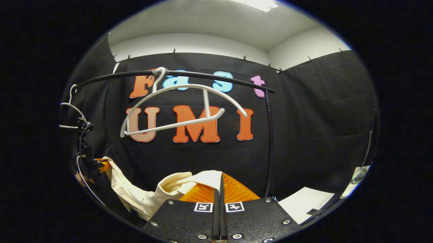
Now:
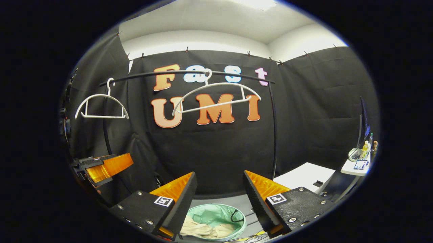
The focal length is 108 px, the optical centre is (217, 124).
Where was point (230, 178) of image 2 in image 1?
hidden
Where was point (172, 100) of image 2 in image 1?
[146, 110]
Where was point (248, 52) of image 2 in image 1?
[244, 57]
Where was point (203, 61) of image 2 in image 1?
[189, 65]
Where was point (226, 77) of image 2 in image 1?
[213, 85]
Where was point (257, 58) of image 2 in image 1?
[254, 65]
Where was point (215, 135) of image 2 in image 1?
[196, 155]
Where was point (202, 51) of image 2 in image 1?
[190, 54]
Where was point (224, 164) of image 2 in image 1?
hidden
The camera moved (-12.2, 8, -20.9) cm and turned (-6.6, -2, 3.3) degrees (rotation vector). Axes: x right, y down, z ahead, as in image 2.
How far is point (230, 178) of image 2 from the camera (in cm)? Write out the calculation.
Same point in image 1: hidden, so can't triangulate
Depth by eye: about 107.8 cm
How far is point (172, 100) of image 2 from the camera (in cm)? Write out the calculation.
Same point in image 1: (146, 110)
Lens distortion: too large to triangulate
Depth by eye: about 96.5 cm
